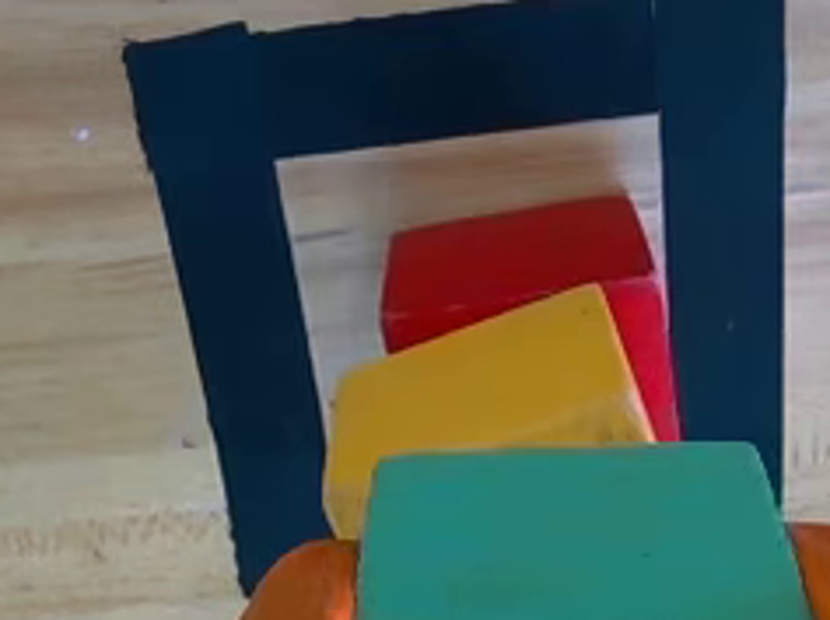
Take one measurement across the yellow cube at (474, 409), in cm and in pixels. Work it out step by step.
True size ≈ 3.8 cm
Edge pixels: (331, 457), (624, 361)
Size in pixels = √((624 − 331)² + (457 − 361)²) = 308 px
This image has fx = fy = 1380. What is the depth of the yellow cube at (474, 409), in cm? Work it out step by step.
Depth = focal length × true size ÷ size in pixels = 1380 × 3.8 ÷ 308 = 17.0 cm
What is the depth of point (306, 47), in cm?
21.4
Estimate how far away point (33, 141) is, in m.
0.221
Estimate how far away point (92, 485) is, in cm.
25.1
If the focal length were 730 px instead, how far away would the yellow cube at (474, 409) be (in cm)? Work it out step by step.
Depth = focal length × true size ÷ size in pixels = 730 × 3.8 ÷ 308 = 9.0 cm
